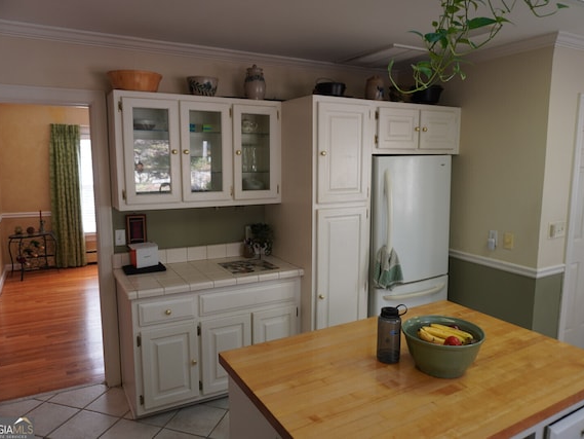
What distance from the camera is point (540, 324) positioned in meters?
3.18

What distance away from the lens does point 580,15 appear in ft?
8.17

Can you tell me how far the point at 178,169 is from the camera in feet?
9.75

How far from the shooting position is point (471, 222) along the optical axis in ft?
11.6

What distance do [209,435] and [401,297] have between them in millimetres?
1612

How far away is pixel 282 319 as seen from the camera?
3.17 m

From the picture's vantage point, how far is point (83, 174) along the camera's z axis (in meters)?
6.99

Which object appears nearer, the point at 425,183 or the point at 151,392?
the point at 151,392

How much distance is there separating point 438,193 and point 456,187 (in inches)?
12.3

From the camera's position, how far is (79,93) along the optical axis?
2906mm

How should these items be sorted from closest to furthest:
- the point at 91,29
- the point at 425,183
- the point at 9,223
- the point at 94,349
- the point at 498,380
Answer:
the point at 498,380, the point at 91,29, the point at 425,183, the point at 94,349, the point at 9,223

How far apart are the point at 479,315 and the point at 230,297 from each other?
60.4 inches

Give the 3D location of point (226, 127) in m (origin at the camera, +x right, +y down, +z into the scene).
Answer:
(-0.45, -0.63, 3.09)

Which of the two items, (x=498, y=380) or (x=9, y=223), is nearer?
(x=498, y=380)

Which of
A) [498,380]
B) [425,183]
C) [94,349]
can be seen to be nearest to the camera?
[498,380]

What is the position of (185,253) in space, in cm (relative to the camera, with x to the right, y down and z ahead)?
(-80, 25, 338)

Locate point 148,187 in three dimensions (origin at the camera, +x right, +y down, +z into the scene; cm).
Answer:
(-93, -21, 290)

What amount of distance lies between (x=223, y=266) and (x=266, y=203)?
55cm

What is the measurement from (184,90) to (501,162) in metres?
2.36

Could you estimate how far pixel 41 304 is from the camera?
5138 millimetres

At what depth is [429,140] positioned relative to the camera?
3.40 metres

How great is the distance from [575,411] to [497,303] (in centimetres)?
191
